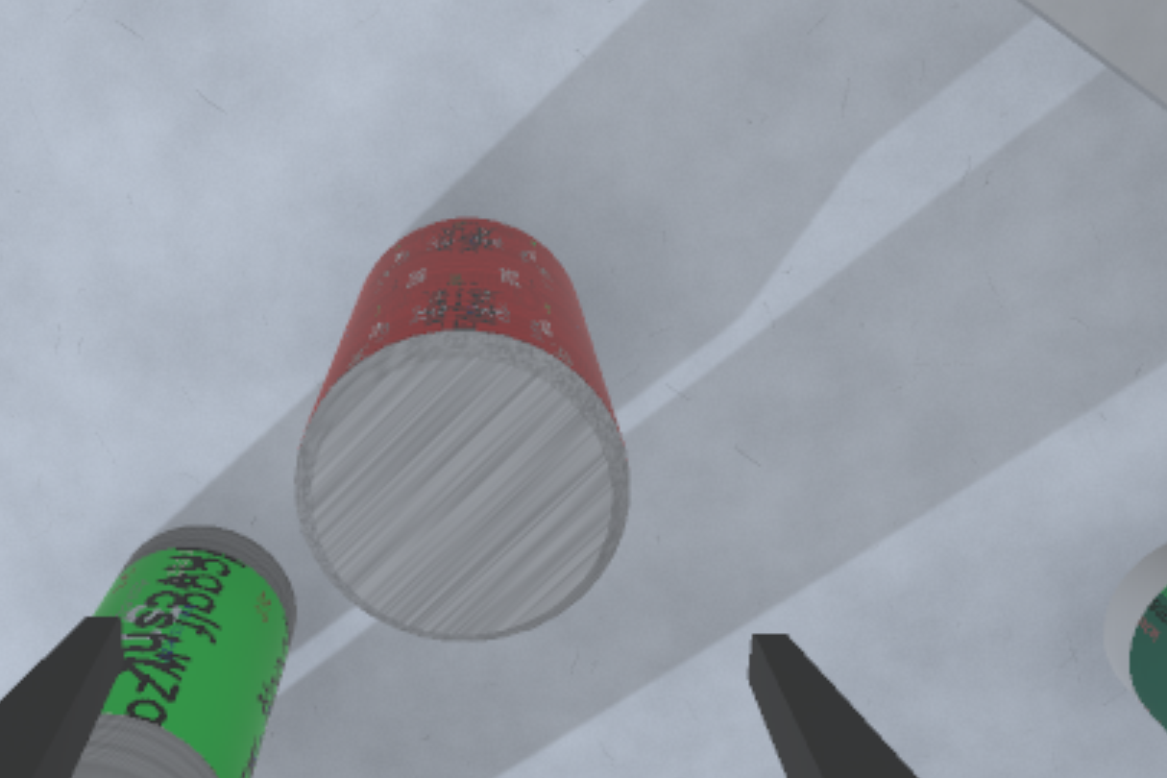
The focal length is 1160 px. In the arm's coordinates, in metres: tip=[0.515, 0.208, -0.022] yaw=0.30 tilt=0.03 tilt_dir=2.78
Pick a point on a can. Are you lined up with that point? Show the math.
Can: pixel (465, 442)
Going straight down, the gripper lands at: (445, 510)
Offset right in the image ≈ 0.003 m
Offset up in the image ≈ 0.014 m
Image right, in the arm's axes = (cos(yaw), sin(yaw)) = (cos(0.30), sin(0.30)) = (0.955, 0.296)
Image up, in the arm's axes = (-sin(yaw), cos(yaw)) = (-0.296, 0.955)
Move = offset right × image right + offset up × image up = 0.003 × (0.955, 0.296) + 0.014 × (-0.296, 0.955) = (-0.001, 0.014) m
Goal = tip + move = (0.515, 0.208) + (-0.001, 0.014) = (0.514, 0.222) m
Distance to move = √((-0.001)² + 0.014²) = 0.014 m
Lined up (within 0.02 m)? 0.014 < 0.02, so yes
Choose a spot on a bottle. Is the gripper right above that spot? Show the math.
Bottle: pixel (162, 730)
Going straight down, the gripper lands at: (445, 510)
Offset right in the image ≈ -0.064 m
Offset up in the image ≈ -0.069 m
Image right, in the arm's axes = (cos(yaw), sin(yaw)) = (cos(0.30), sin(0.30)) = (0.955, 0.296)
Image up, in the arm's axes = (-sin(yaw), cos(yaw)) = (-0.296, 0.955)
Move = offset right × image right + offset up × image up = -0.064 × (0.955, 0.296) + (-0.069) × (-0.296, 0.955) = (-0.041, -0.085) m
Goal = tip + move = (0.515, 0.208) + (-0.041, -0.085) = (0.474, 0.123) m
Distance to move = √((-0.041)² + (-0.085)²) = 0.094 m
Lined up (within 0.02 m)? 0.094 ≥ 0.02, so no
